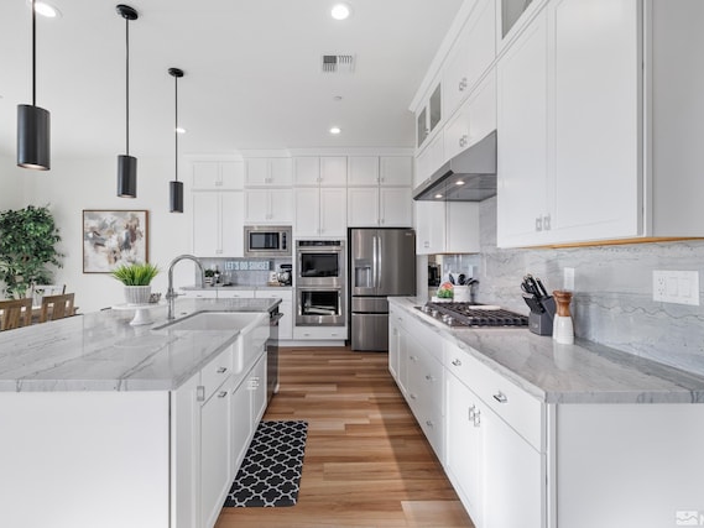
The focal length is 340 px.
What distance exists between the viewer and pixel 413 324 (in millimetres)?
2587

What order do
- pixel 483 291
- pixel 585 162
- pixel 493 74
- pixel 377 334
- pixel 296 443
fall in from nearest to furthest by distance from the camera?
pixel 585 162 → pixel 493 74 → pixel 296 443 → pixel 483 291 → pixel 377 334

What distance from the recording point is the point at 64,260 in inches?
207

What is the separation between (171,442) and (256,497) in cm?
101

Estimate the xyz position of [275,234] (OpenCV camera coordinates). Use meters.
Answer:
(-1.14, -0.44, 5.01)

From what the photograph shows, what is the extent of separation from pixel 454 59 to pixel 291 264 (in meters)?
3.62

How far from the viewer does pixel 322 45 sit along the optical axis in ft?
8.30

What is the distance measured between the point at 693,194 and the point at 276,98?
3.22 metres

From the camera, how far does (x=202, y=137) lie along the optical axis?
4.42 metres

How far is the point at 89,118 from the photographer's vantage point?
3.77m

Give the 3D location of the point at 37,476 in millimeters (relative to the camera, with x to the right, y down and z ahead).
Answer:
(-988, 668, 1047)

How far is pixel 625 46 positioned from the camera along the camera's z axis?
41.3 inches

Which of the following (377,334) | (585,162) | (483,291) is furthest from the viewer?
(377,334)

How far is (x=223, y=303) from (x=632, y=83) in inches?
108

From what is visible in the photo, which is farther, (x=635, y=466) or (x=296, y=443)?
(x=296, y=443)

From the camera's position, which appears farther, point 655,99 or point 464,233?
point 464,233

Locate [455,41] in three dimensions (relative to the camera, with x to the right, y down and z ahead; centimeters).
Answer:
(70, -150, 234)

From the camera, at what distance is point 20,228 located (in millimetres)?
4777

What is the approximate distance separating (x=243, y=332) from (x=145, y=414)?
801 mm

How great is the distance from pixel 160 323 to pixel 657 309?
2360 mm

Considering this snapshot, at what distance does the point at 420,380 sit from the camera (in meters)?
2.42

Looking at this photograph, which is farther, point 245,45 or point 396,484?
point 245,45

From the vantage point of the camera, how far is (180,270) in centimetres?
532
